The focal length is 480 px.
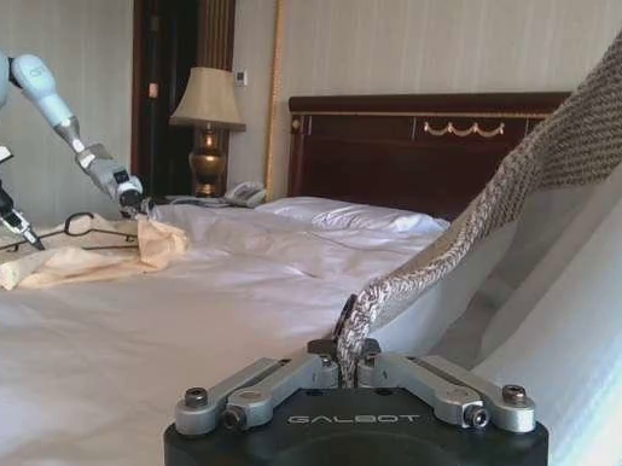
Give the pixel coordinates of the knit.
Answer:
(506, 202)

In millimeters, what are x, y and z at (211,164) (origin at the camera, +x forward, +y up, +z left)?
(2743, 392, 568)

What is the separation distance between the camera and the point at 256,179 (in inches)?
112.98

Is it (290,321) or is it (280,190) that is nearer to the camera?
(290,321)

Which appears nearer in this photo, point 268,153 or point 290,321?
point 290,321

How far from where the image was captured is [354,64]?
7.764 feet

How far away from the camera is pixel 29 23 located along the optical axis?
10.262 feet

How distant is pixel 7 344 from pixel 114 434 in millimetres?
269

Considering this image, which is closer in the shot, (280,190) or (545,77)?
(545,77)

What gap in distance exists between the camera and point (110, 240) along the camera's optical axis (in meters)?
1.281

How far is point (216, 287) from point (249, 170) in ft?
6.446

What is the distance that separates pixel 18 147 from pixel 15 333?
3075 millimetres

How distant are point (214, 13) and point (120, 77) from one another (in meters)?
1.090

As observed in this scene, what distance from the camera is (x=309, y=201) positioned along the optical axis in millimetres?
2268

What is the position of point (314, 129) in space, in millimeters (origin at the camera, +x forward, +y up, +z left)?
(2479, 536, -19)

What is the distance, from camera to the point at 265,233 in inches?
56.36

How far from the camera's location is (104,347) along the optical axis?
0.663 metres

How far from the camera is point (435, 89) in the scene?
2.106m
